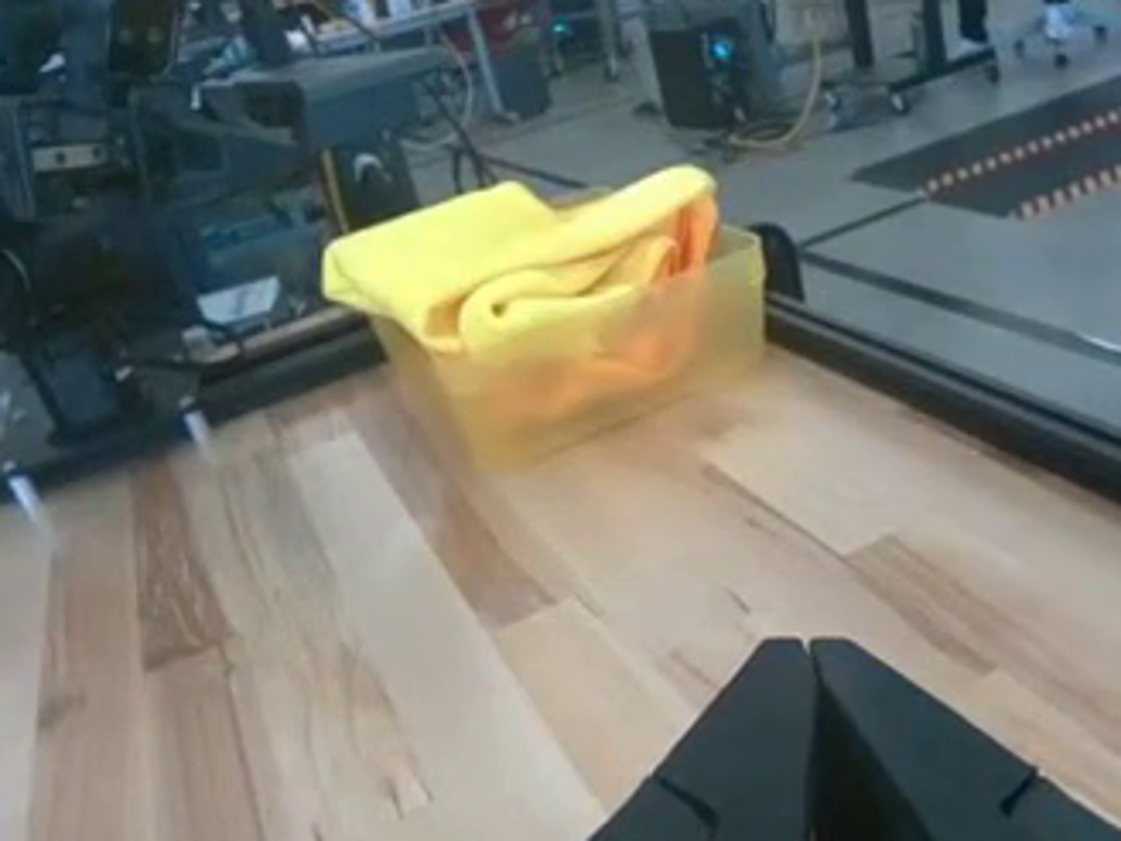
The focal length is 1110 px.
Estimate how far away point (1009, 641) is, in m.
0.369
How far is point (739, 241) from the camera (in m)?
0.603
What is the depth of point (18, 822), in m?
0.399
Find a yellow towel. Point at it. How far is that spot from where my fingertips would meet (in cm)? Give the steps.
Where the fingertips would meet: pixel (806, 679), depth ≈ 10.9 cm
Yellow towel: pixel (493, 271), depth ≈ 57.4 cm
Ahead = object depth - fingertip depth = 57.4 - 10.9 = 46.5 cm
Right of the fingertips ≈ -11.6 cm
Down from the fingertips ≈ -13.1 cm
Distance = sqrt(ahead^2 + right^2 + down^2) = sqrt(46.5^2 + (-11.6)^2 + (-13.1)^2) = 49.7 cm
